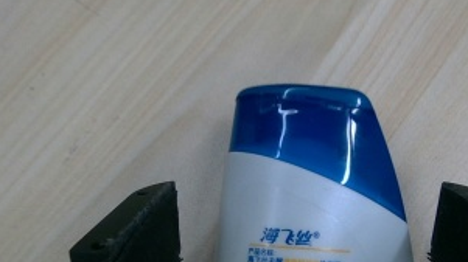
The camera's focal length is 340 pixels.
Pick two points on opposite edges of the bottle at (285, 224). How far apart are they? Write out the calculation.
Physical span: about 5.1 cm
Edges: (221, 224), (406, 224)
Span in pixels = 406 - 221 = 185 px
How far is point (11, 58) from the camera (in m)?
0.142
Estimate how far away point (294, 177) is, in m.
0.088
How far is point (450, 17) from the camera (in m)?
0.131
